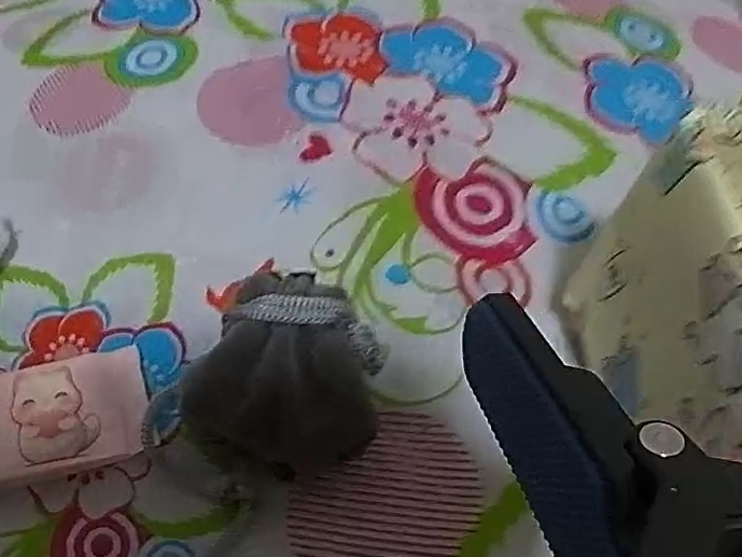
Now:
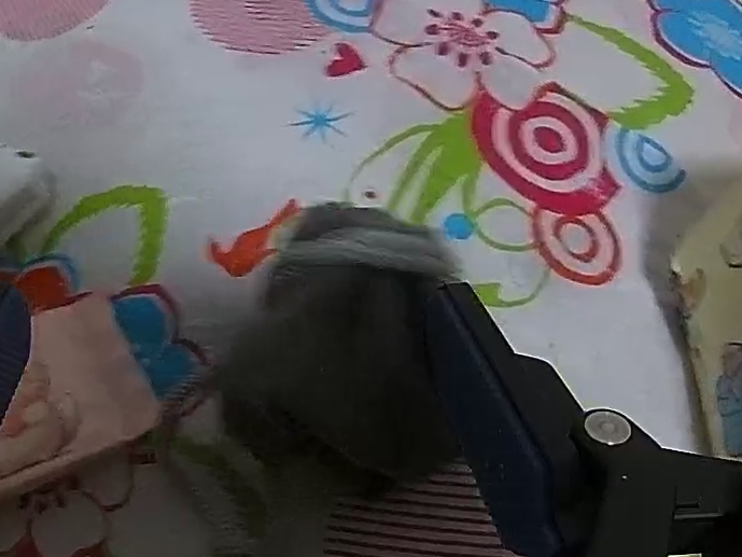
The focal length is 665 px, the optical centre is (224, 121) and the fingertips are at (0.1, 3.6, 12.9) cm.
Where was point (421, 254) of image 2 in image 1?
[321, 311]
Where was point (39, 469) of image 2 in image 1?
[64, 462]
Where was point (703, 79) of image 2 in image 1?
[626, 142]
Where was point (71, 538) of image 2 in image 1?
[107, 500]
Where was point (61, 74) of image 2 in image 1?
[93, 163]
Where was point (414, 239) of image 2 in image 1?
[319, 300]
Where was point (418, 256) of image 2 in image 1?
[318, 313]
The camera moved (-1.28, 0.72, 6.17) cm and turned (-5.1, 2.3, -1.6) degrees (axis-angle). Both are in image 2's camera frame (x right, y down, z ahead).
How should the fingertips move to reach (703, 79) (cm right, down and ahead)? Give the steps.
Same point in image 1: (626, 142)
Lens distortion: too large to triangulate
Depth ≈ 20.8 cm
Right of the camera ≈ 18.5 cm
Down from the camera ≈ -1.6 cm
From the fingertips = (right, down, depth) − fingertips = (18.5, -1.6, 20.8) − (0.1, 3.6, 12.9) = (18.4, -5.2, 7.9) cm
If I closed now, would that point be between the fingertips? no
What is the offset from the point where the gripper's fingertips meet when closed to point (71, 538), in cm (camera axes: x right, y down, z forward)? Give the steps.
Same point in image 1: (107, 500)
Lens distortion: significant, but it mostly cancels in the depth
With the camera's turn undone = (107, 500) rotated by (5.1, -2.3, 1.6) degrees = (76, 424)
Shift in y = 424 − 538 = -114 px
Pixels from centre = 424 − 121 = 303 px
Depth = (focal length × move down − pixels from centre × move ahead) ÷ shift = (665 × 0.72 − 303 × 6.17) ÷ (-114) = (478.8 − 1869.51) ÷ (-114) = -1390.71 ÷ (-114) = 12.2 cm
Right of the camera ≈ -3.4 cm
Down from the camera ≈ 9.1 cm
From the fingertips = (right, down, depth) − fingertips = (-3.4, 9.1, 12.2) − (0.1, 3.6, 12.9) = (-3.5, 5.5, -0.7) cm
If I closed now, would that point be between the fingertips? no
